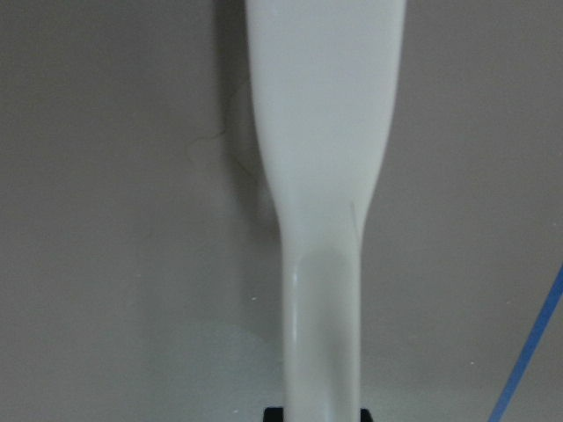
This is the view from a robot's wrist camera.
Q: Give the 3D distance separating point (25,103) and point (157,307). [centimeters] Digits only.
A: 13.9
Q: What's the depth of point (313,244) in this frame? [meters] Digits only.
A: 0.190
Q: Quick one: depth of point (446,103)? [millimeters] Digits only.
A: 221
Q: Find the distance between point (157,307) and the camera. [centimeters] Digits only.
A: 26.1
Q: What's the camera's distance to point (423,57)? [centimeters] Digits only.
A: 21.0
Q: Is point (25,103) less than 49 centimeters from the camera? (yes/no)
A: Yes.
